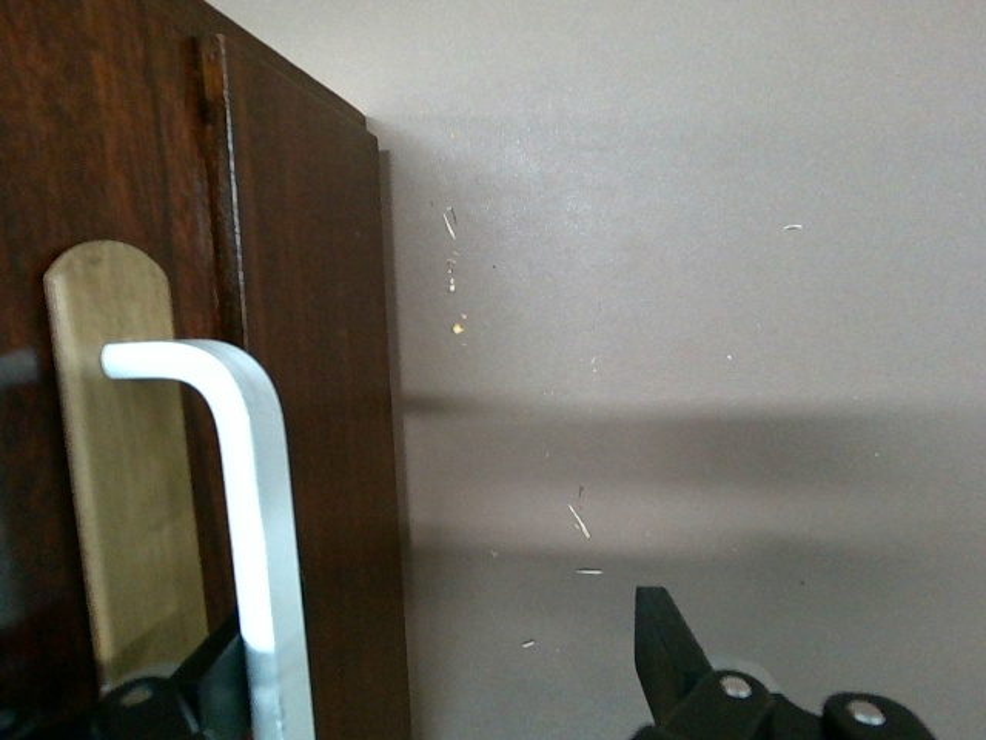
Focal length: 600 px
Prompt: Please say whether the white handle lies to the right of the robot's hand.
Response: No

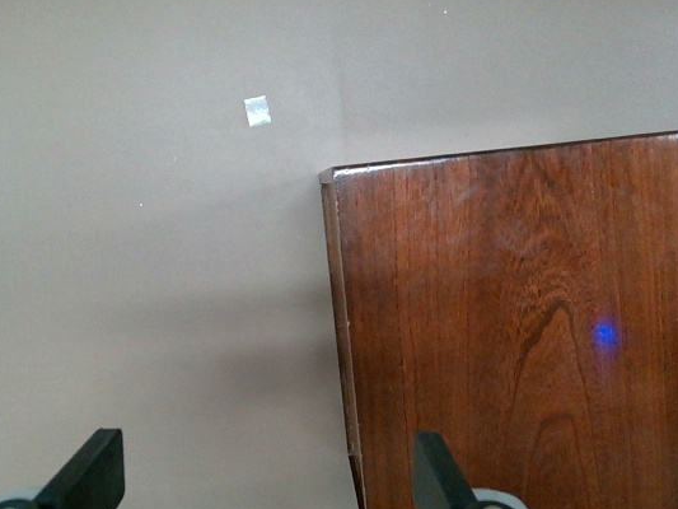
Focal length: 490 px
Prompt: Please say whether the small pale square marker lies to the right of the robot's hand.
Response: No

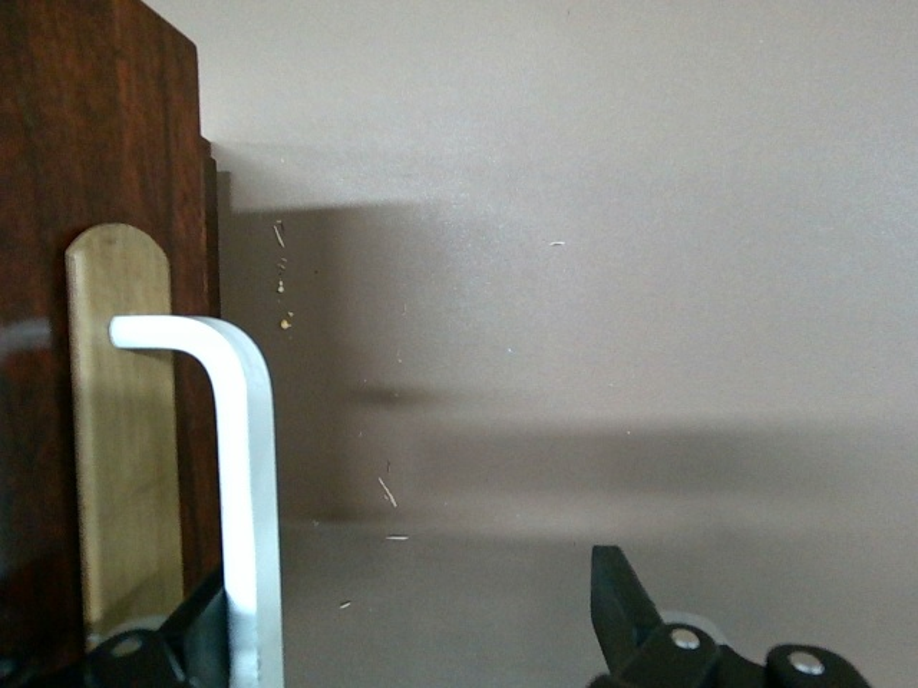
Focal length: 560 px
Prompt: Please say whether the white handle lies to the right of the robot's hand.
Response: No

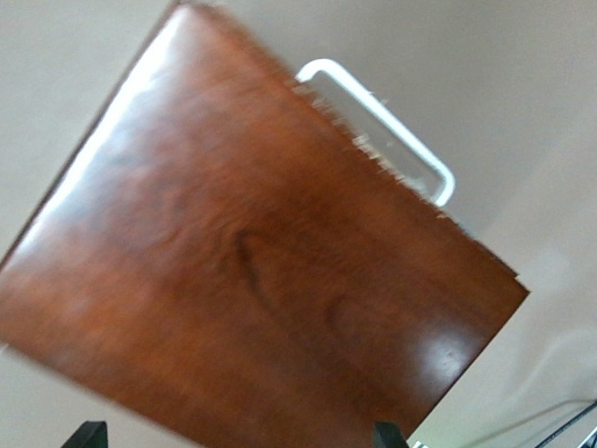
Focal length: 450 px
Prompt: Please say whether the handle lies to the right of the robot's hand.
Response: Yes

